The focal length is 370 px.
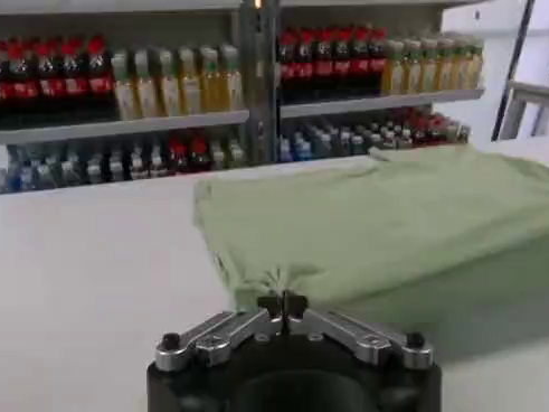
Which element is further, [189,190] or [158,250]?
[189,190]

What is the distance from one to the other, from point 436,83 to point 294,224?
51.51 inches

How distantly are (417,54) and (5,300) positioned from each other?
1477 millimetres

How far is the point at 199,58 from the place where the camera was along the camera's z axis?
49.06 inches

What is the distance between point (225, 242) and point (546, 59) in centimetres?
278.6

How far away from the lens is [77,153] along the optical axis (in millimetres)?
1343

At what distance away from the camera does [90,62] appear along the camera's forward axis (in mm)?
1111

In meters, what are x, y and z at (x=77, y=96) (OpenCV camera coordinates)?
(-0.618, -0.342, 1.130)

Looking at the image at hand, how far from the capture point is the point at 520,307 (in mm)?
335

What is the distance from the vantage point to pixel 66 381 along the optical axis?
262 mm

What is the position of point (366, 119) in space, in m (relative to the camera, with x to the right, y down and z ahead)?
(0.406, -0.385, 1.665)

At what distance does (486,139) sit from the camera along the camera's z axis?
2.521 metres

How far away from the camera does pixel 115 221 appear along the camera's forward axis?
1.540ft

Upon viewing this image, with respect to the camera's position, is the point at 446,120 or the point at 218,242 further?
the point at 446,120

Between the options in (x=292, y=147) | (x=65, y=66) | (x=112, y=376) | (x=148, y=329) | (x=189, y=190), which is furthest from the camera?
(x=292, y=147)

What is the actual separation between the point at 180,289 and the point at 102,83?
1.014 meters

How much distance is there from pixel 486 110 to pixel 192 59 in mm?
2030

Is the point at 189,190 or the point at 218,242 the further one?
the point at 189,190

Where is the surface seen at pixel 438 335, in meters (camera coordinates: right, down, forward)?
(0.135, 0.106, 0.305)

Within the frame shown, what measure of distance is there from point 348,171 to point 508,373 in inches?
14.19

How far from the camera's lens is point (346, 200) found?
0.477 meters

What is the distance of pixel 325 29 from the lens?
143.0 cm

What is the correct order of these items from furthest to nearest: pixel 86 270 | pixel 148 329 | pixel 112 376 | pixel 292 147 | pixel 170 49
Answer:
pixel 292 147 > pixel 170 49 > pixel 86 270 > pixel 148 329 > pixel 112 376
